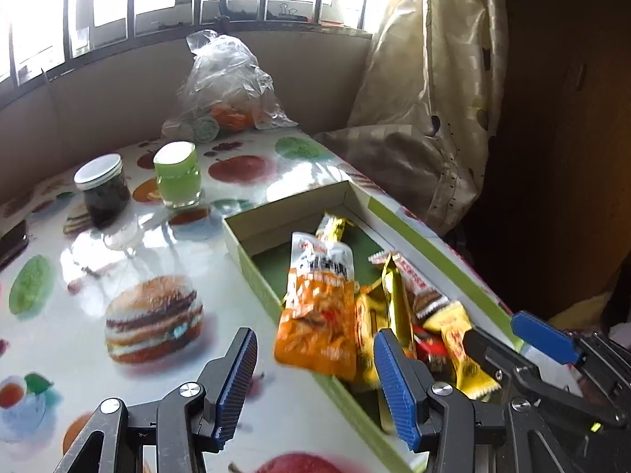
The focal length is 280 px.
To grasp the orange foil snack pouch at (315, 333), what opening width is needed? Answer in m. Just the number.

0.048

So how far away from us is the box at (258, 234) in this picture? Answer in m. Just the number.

0.272

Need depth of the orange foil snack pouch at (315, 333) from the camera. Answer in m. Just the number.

0.169

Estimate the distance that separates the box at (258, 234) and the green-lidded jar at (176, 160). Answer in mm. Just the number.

127

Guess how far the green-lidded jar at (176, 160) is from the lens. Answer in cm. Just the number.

26.7

